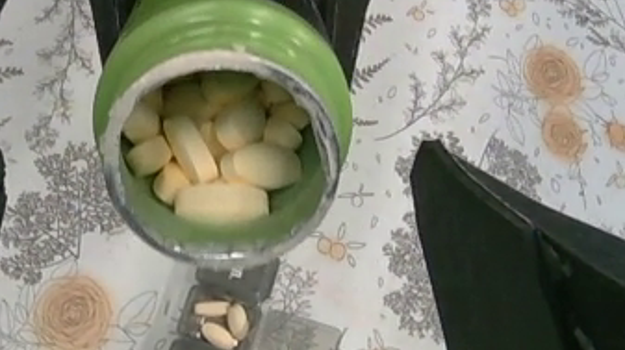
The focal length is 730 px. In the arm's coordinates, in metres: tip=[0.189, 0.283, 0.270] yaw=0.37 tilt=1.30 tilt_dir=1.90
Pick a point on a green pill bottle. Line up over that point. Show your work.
Green pill bottle: pixel (225, 4)
Where the gripper would land: (209, 166)
Gap right in the image ≈ -0.001 m
Gap up in the image ≈ 0.021 m
Image right, in the arm's axes = (cos(yaw), sin(yaw)) = (cos(0.37), sin(0.37)) = (0.932, 0.362)
Image up, in the arm's axes = (-sin(yaw), cos(yaw)) = (-0.362, 0.932)
Move = gap right · image right + gap up · image up = -0.001 · (0.932, 0.362) + 0.021 · (-0.362, 0.932) = (-0.009, 0.019) m
Target = tip + move = (0.189, 0.283) + (-0.009, 0.019) = (0.180, 0.302) m
Distance to move = √((-0.009)² + 0.019²) = 0.021 m
Already lined up (within 0.02 m)? 0.021 ≥ 0.02, so no
